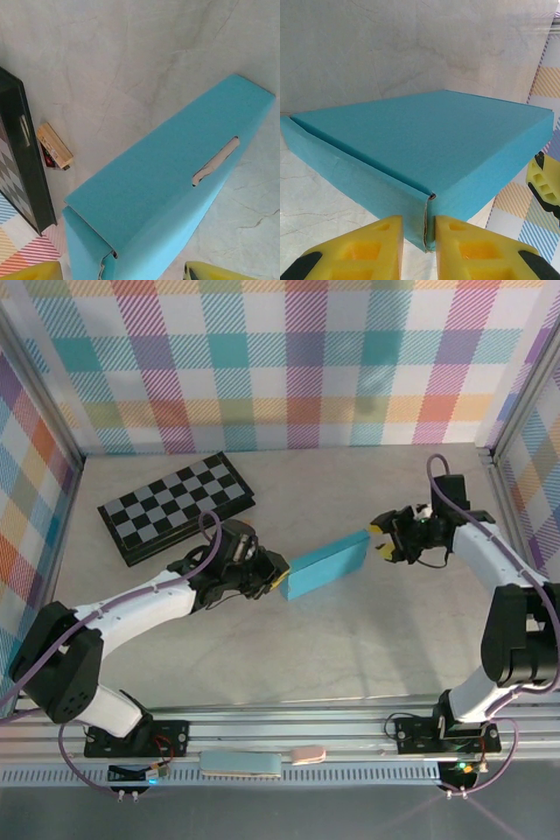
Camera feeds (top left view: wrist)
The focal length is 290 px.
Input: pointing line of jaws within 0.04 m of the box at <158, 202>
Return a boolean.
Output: True
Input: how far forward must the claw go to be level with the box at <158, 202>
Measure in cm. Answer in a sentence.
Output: Counting only the direction the gripper points, the box at <158, 202> is ahead of the jaw tips by 2.4 cm.
